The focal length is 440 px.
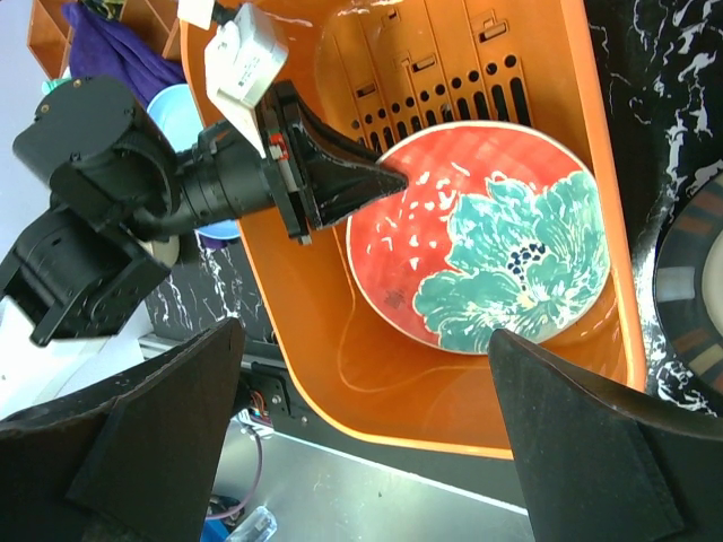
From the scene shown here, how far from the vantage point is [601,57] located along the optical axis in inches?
13.23

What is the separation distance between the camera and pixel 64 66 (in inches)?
26.04

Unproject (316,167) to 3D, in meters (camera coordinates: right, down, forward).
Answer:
(-0.035, -0.078, 0.317)

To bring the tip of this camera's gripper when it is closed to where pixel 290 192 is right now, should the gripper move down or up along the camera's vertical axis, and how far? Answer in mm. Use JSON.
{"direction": "up", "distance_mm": 78}

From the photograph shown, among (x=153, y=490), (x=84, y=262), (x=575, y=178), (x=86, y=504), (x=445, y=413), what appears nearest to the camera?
(x=86, y=504)

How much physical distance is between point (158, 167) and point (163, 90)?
1.067 feet

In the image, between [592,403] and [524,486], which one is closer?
[592,403]

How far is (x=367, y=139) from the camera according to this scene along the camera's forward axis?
1.465 feet

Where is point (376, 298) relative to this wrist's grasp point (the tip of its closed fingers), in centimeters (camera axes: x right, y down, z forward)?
(1.2, 0.3, 27.7)

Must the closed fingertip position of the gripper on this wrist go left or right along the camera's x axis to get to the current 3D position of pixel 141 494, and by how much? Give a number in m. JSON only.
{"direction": "left", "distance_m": 0.041}

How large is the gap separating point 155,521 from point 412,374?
35.3cm

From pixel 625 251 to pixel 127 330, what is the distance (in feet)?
2.981

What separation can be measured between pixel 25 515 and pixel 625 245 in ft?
0.809

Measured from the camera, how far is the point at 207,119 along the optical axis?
371 millimetres

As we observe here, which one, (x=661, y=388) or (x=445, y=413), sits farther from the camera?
(x=661, y=388)

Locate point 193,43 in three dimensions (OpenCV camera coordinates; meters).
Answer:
(-0.139, -0.188, 0.354)

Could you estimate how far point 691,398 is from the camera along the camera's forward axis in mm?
381

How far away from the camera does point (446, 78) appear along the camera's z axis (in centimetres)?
38.6

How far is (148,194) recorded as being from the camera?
28.8 cm

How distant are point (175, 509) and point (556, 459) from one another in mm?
84

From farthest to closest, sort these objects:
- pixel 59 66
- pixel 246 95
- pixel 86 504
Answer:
pixel 59 66 → pixel 246 95 → pixel 86 504

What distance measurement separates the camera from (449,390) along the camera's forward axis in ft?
1.258

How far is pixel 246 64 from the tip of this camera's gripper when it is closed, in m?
0.176

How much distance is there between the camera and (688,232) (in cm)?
32.3

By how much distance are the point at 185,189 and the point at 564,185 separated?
0.899ft

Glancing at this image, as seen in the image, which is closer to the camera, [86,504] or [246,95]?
[86,504]

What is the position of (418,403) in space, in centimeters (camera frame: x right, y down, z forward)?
(4.5, 11.0, 38.0)
